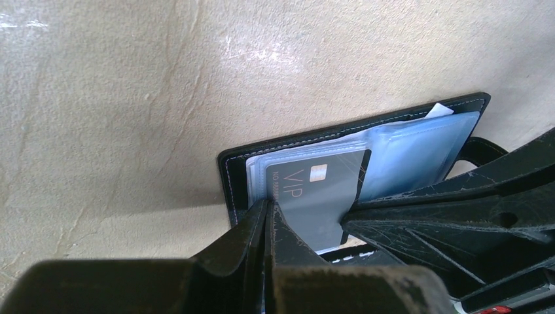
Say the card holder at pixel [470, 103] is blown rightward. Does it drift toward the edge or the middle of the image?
the edge
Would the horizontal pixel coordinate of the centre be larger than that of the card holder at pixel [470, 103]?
no
